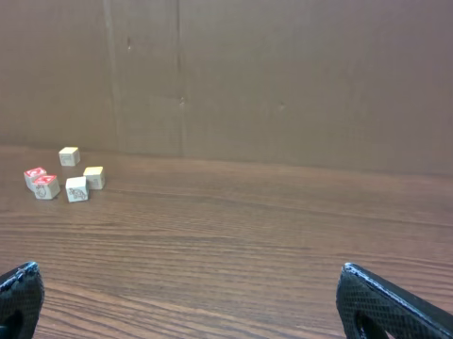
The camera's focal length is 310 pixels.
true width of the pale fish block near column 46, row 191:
0.036 metres
